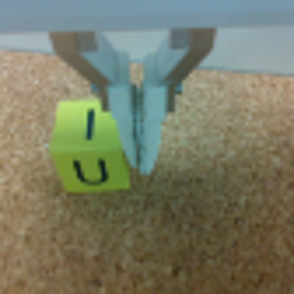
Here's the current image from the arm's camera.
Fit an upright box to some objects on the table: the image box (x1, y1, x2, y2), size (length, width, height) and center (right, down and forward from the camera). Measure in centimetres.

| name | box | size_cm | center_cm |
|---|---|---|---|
| yellow-green letter cube | [49, 98, 130, 192] | [3.4, 3.3, 4.0] | [-2.7, 0.0, 18.9] |

